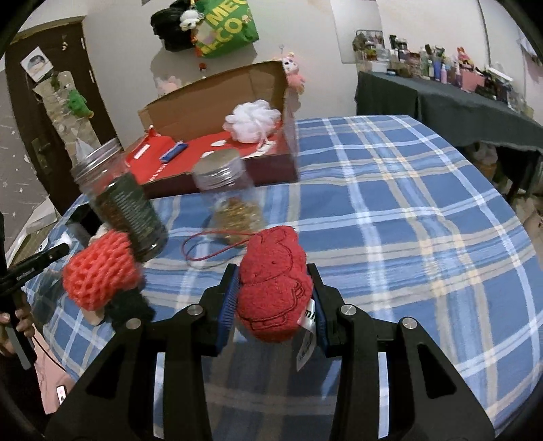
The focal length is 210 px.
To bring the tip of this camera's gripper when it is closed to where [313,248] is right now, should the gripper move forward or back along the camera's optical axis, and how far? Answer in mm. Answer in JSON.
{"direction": "forward", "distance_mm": 34}

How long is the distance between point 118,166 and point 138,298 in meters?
0.120

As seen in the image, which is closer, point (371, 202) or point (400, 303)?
point (400, 303)

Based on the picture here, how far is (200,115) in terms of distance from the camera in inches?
17.36

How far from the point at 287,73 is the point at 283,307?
1193 mm

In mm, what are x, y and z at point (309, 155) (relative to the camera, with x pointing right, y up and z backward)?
(57, 88, -290)

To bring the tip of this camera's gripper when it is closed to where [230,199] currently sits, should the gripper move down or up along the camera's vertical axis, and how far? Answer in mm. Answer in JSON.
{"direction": "up", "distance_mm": 50}

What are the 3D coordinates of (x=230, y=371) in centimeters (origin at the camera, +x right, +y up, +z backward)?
(-2.5, -10.0, -10.7)

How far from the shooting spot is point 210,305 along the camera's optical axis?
0.258ft

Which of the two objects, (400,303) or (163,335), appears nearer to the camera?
(163,335)

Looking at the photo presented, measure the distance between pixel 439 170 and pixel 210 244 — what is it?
288 millimetres

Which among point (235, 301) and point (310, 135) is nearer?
point (235, 301)

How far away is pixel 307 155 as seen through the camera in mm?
291

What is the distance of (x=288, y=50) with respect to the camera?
0.921 m

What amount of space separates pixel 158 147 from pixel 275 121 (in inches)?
11.54

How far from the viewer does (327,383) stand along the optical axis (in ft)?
0.297

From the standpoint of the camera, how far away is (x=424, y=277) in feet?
0.391

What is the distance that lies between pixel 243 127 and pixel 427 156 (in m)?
0.299

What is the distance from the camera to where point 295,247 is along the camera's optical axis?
11.3cm

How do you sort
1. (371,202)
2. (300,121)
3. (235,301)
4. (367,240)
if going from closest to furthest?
(235,301), (367,240), (371,202), (300,121)

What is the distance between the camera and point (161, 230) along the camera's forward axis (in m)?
0.210

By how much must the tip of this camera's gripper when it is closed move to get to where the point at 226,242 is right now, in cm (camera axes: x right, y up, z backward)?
(-4.2, 1.2, -6.7)

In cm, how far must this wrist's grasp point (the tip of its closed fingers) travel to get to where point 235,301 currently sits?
4.0

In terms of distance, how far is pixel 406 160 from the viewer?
0.760ft

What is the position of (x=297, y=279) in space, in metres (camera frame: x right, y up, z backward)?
(0.013, -0.029, -0.093)

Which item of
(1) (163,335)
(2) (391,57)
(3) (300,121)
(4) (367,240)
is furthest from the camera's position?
(2) (391,57)

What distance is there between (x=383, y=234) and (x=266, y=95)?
38.4 centimetres
